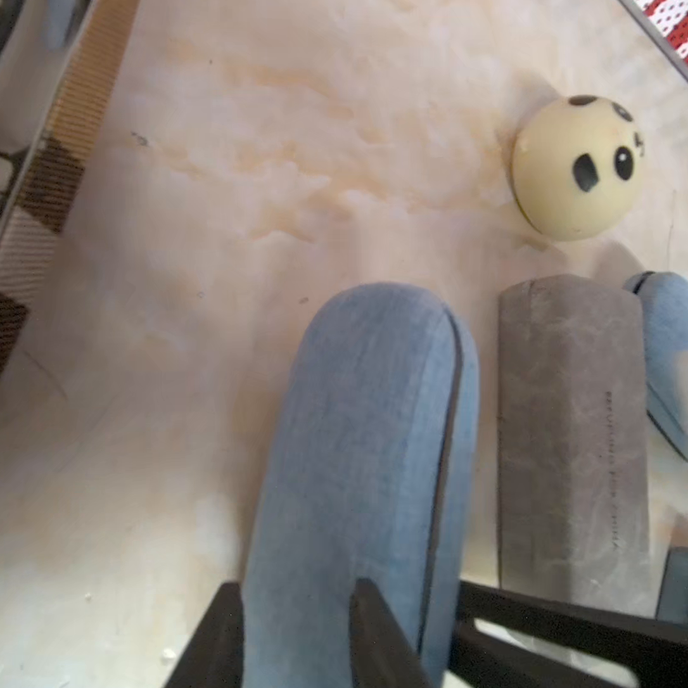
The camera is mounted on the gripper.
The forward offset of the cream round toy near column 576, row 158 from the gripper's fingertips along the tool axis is 160 mm.
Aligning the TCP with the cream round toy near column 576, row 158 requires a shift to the right.
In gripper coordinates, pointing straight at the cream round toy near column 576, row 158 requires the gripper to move up.
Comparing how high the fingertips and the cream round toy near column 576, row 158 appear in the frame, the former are lower.
